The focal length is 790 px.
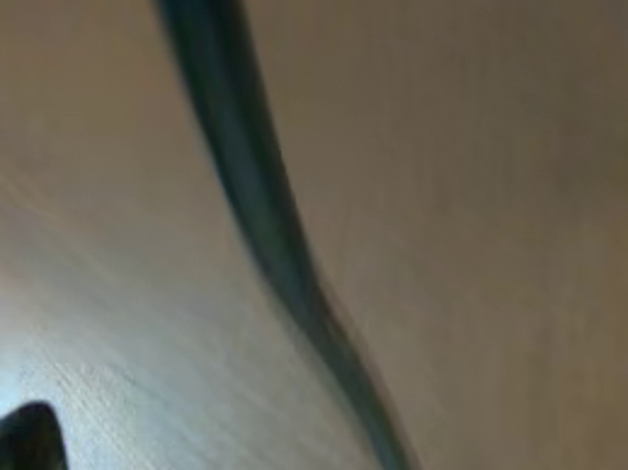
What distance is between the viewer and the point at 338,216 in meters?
0.267

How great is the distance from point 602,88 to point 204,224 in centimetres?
14.6

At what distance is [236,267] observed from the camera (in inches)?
11.06

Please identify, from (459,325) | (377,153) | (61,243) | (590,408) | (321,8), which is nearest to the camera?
(590,408)

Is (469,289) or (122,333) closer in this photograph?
(469,289)

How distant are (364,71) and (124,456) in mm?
158

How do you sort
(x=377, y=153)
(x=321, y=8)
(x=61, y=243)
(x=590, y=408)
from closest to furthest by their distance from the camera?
(x=590, y=408) < (x=377, y=153) < (x=321, y=8) < (x=61, y=243)

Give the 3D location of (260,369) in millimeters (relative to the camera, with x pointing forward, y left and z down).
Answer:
(266, 17, 44)

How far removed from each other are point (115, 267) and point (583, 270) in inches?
6.80

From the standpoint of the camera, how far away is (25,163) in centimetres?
34.3

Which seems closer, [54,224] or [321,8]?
[321,8]

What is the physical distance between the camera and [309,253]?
269 millimetres

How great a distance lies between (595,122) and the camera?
235 mm

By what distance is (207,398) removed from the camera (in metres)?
0.272

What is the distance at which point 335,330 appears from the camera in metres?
0.258

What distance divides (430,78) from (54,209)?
16.4cm

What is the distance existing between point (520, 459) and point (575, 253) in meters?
0.061

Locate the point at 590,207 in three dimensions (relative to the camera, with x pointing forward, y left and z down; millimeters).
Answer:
(229, -82, -8)

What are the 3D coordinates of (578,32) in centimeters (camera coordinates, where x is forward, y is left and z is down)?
(24.5, -8.5, -6.5)

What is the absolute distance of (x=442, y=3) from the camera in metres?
0.270

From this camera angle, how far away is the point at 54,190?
331mm

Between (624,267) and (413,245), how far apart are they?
0.213ft

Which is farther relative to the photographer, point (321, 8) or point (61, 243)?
point (61, 243)
